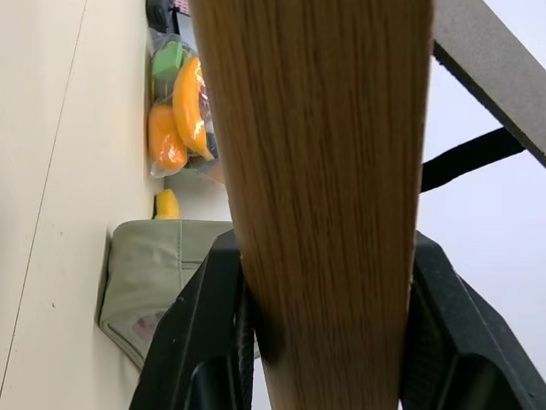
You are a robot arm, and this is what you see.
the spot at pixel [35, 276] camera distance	238 millimetres
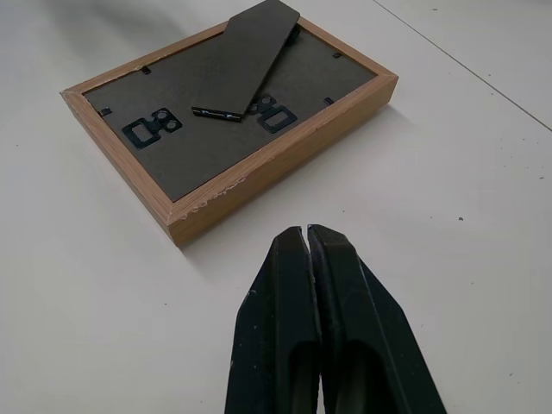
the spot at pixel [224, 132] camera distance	181 millimetres
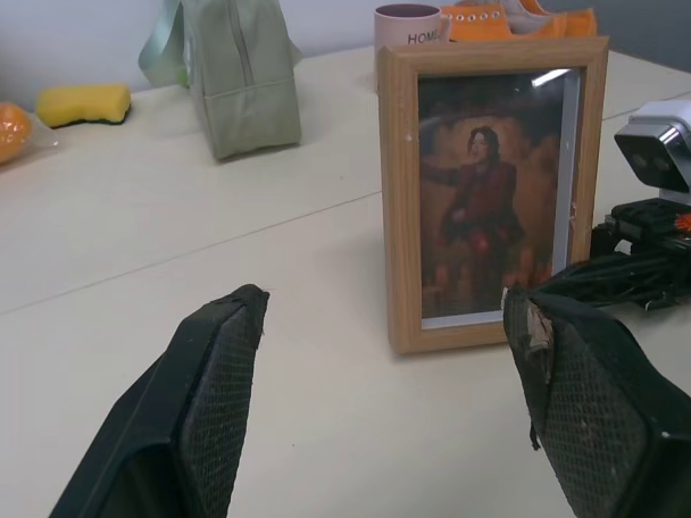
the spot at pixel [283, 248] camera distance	347 millimetres
